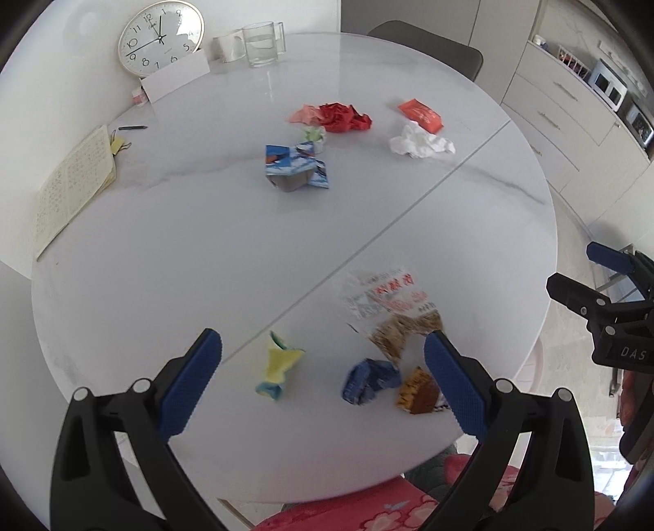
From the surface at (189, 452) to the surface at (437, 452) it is 26 centimeters.
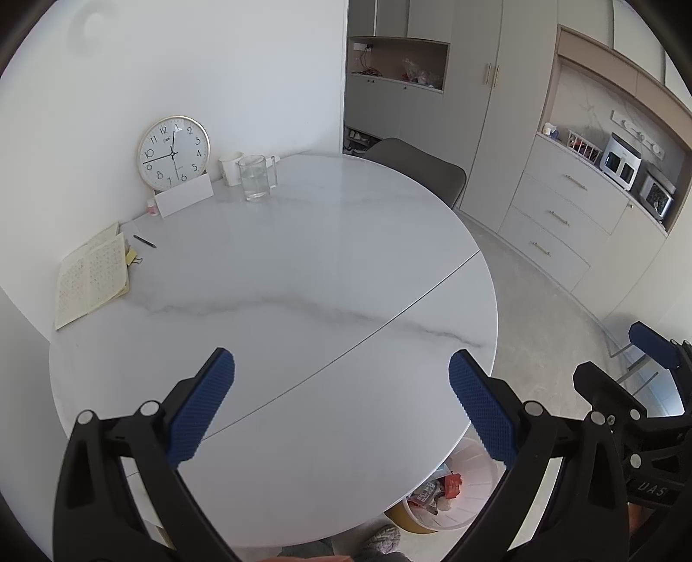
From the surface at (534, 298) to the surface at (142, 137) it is 223 centimeters.
